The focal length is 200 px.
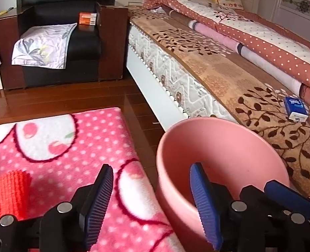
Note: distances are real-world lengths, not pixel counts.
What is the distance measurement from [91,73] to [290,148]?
130.1 cm

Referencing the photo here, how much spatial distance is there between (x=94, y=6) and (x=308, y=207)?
1780mm

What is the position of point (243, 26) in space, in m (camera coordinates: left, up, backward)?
(-0.376, 0.415, -0.734)

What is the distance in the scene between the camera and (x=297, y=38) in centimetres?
135.6

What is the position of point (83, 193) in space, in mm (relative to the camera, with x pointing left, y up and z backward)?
(35, -33, -91)

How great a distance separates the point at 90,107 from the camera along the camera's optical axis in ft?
3.98

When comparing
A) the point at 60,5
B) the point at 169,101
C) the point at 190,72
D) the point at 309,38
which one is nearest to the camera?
the point at 190,72

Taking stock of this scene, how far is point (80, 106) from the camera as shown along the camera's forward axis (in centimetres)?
121.1

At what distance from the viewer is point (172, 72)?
827mm

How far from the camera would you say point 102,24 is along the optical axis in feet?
3.83

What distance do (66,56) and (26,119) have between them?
0.47m

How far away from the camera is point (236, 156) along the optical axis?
40.1cm

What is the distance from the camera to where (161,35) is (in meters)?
0.93

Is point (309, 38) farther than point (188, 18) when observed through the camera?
Yes

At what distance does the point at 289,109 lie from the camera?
1.478 feet

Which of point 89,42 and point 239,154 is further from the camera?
point 89,42

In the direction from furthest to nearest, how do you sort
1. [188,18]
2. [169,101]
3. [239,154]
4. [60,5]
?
[60,5], [188,18], [169,101], [239,154]

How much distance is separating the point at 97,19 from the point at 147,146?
1.00 m

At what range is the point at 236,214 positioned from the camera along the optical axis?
0.07 metres

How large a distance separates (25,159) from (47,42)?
1.10 m

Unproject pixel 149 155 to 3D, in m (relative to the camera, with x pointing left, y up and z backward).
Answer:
(0.027, -0.149, -1.016)

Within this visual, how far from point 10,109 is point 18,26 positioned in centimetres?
54.2

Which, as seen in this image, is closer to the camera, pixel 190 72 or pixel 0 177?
pixel 0 177
